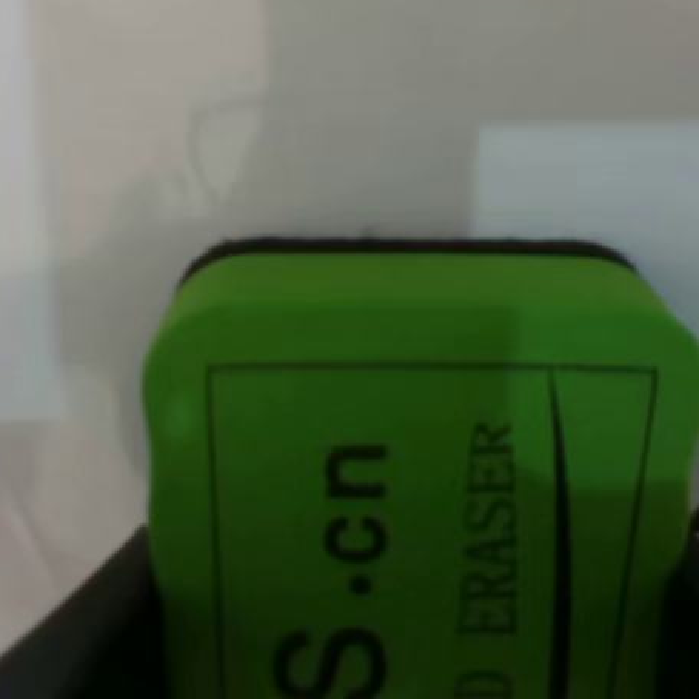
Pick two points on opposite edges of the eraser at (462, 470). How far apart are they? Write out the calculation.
Physical size ≈ 5.4 cm
Edges: (151, 470), (692, 470)
Size in the image = 692 − 151 = 541 px
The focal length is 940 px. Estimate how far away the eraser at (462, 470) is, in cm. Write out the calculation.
Distance from the camera = focal length × physical size / size in the image = 940 × 5.4 / 541 = 9.4 cm
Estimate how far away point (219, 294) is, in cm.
9.0
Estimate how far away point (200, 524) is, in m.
0.09
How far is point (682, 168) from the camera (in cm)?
11.1
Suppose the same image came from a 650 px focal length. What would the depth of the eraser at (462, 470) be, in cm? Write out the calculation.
Distance from the camera = focal length × physical size / size in the image = 650 × 5.4 / 541 = 6.5 cm
